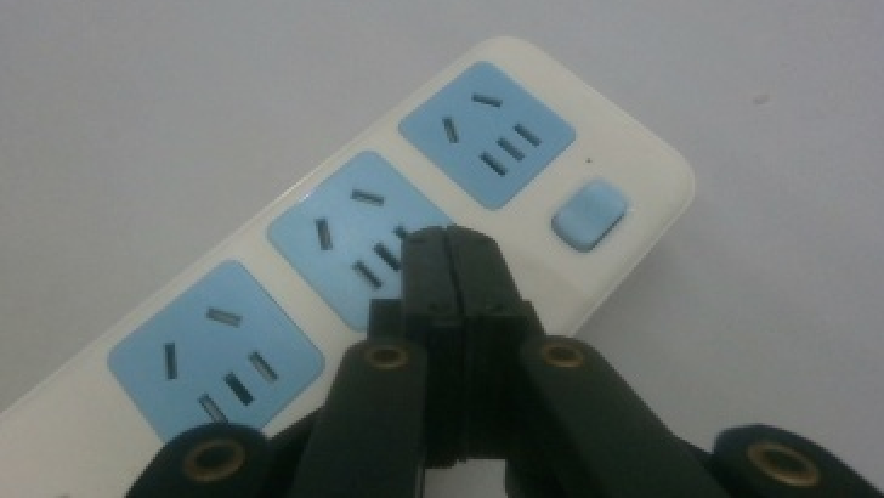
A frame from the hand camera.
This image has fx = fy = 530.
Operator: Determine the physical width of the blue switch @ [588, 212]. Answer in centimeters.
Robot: 1.2 centimeters
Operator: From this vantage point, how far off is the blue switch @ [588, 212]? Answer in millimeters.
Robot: 125 millimeters
